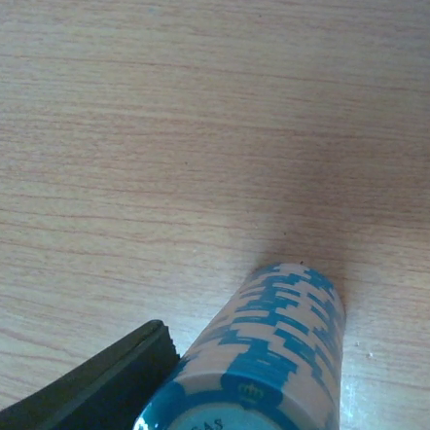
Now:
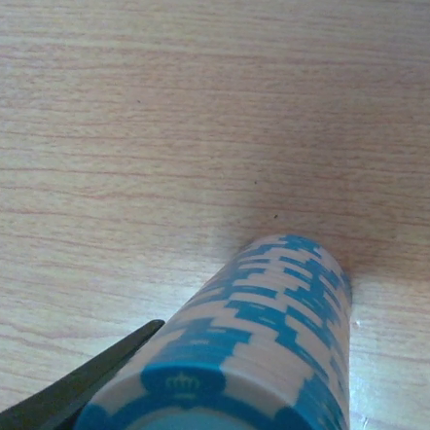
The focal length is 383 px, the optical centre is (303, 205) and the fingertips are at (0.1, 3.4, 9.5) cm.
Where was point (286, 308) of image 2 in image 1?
[315, 347]
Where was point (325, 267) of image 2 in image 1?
[336, 309]
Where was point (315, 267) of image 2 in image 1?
[331, 309]
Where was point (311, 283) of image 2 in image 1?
[328, 325]
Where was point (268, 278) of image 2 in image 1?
[301, 313]
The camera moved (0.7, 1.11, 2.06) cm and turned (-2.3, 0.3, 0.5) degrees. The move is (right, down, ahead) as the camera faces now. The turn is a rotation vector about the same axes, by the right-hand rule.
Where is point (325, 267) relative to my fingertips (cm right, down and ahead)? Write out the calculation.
In image 1: (336, 309)
Lens distortion: small
Without the rotation = (336, 309) rotated by (2.3, -0.3, -0.5) degrees = (334, 292)
Shift in y = 292 - 267 = 25 px
Pixels from centre = 292 - 205 = 87 px
Depth = (focal length * move down - pixels from centre * move ahead) / shift = (383 * 1.11 - 87 * 2.06) / 25 = (425.13 - 179.22) / 25 = 245.91 / 25 = 9.8 cm
Right of the camera = (x - centre x) * depth / focal length = (325 - 303) * 9.8 / 383 = 0.6 cm
Down from the camera = (y - centre y) * depth / focal length = (267 - 205) * 9.8 / 383 = 1.6 cm
Offset = (right, down, depth) - fingertips = (0.6, 1.6, 9.8) - (0.1, 3.4, 9.5) = (0.5, -1.8, 0.3) cm
Between the fingers? maybe
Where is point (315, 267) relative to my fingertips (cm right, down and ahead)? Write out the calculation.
In image 1: (331, 309)
Lens distortion: small
Without the rotation = (331, 309) rotated by (2.3, -0.3, -0.5) degrees = (330, 292)
Shift in y = 292 - 267 = 25 px
Pixels from centre = 292 - 205 = 87 px
Depth = (focal length * move down - pixels from centre * move ahead) / shift = (383 * 1.11 - 87 * 2.06) / 25 = (425.13 - 179.22) / 25 = 245.91 / 25 = 9.8 cm
Right of the camera = (x - centre x) * depth / focal length = (315 - 303) * 9.8 / 383 = 0.3 cm
Down from the camera = (y - centre y) * depth / focal length = (267 - 205) * 9.8 / 383 = 1.6 cm
Offset = (right, down, depth) - fingertips = (0.3, 1.6, 9.8) - (0.1, 3.4, 9.5) = (0.2, -1.8, 0.3) cm
Between the fingers? maybe
